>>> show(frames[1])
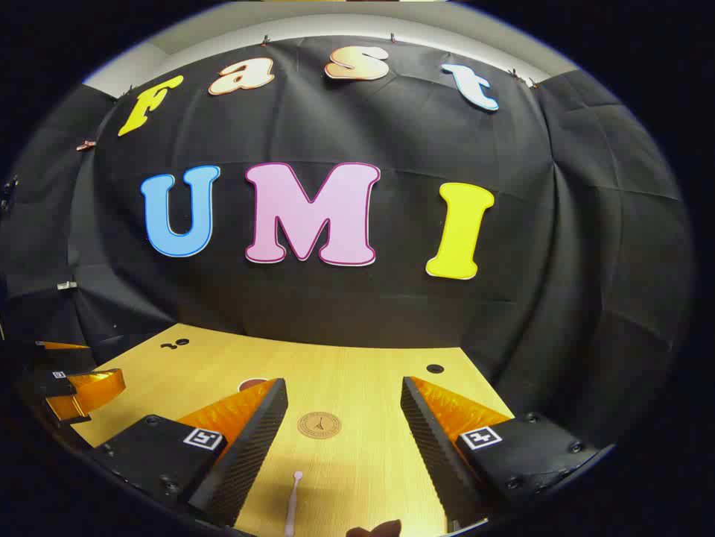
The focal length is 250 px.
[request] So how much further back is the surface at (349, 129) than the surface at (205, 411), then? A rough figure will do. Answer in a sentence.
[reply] Behind the surface at (205, 411), at a greater camera distance, sits the surface at (349, 129), by 47 cm.
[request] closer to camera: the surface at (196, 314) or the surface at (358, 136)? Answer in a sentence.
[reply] Checking the surface at (196, 314) against the surface at (358, 136), the one with less depth is the surface at (358, 136).
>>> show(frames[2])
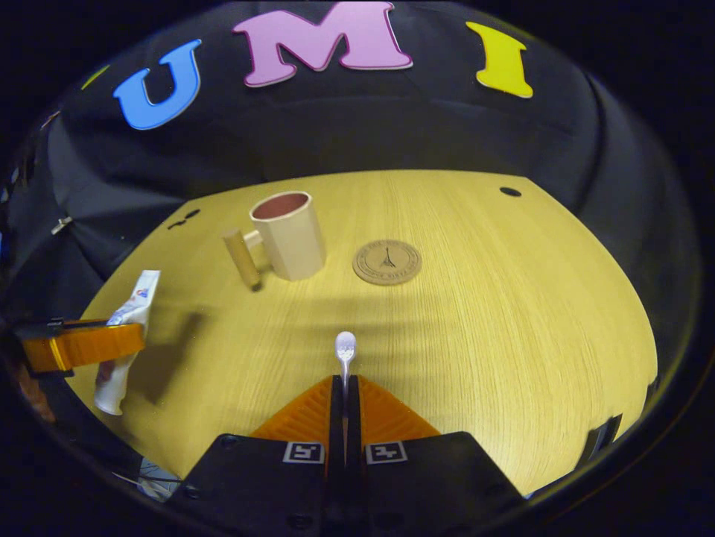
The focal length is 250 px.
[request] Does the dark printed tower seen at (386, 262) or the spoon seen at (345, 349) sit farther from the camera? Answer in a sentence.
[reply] Of the two, the dark printed tower seen at (386, 262) and the spoon seen at (345, 349), the farther is the dark printed tower.
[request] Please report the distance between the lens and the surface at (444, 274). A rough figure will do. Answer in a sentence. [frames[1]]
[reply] The surface at (444, 274) has a depth from the camera of 66 cm.
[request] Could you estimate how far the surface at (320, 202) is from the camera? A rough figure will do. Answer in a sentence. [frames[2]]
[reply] The camera's distance to the surface at (320, 202) comes out to 46 cm.
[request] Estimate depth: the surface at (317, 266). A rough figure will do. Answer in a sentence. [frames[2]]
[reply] The scene depth at the surface at (317, 266) is 30 cm.
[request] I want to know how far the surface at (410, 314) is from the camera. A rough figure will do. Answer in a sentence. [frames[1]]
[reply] Measured from the camera, the surface at (410, 314) is 70 cm away.
